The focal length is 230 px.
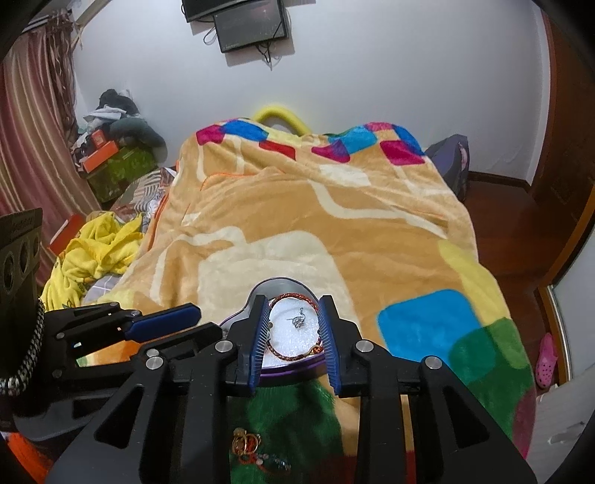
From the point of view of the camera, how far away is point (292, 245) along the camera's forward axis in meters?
0.285

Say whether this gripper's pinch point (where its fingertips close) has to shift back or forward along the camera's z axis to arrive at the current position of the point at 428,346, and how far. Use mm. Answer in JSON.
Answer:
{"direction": "forward", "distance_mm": 31}

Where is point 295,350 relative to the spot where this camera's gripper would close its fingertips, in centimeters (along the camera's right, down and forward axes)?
(0.3, 4.5, 3.7)

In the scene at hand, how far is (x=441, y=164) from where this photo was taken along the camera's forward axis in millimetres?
1046

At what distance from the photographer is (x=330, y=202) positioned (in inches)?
12.52

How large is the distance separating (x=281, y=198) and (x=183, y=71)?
1481mm

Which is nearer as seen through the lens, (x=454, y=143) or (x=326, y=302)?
(x=326, y=302)

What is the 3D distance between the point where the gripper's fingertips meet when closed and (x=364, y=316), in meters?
0.105

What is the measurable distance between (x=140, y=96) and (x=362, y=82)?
1572 millimetres

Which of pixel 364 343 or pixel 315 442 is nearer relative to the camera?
pixel 364 343

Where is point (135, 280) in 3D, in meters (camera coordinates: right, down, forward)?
(-0.235, 0.052, 0.293)

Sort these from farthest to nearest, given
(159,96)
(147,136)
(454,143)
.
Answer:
1. (147,136)
2. (159,96)
3. (454,143)

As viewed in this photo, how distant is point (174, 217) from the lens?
0.518 metres

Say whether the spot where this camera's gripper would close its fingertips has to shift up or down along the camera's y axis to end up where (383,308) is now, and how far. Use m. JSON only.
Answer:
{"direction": "down", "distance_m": 0.023}

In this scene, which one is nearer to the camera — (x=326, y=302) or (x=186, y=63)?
(x=326, y=302)

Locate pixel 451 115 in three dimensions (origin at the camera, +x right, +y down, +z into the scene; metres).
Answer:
(1.027, -0.832, 1.011)

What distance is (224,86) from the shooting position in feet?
3.793

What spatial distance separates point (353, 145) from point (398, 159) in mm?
148

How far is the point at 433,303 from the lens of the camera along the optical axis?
189 millimetres

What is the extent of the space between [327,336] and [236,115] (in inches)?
60.94

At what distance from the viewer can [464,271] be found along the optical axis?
0.672ft

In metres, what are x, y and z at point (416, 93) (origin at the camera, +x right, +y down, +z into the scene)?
(0.757, -0.910, 0.988)

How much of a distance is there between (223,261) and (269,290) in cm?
10.2

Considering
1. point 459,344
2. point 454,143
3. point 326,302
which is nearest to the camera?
point 326,302

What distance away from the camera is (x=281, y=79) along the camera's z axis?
1.098 m

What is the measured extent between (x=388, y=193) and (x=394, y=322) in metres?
0.358

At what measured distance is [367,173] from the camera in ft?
1.808
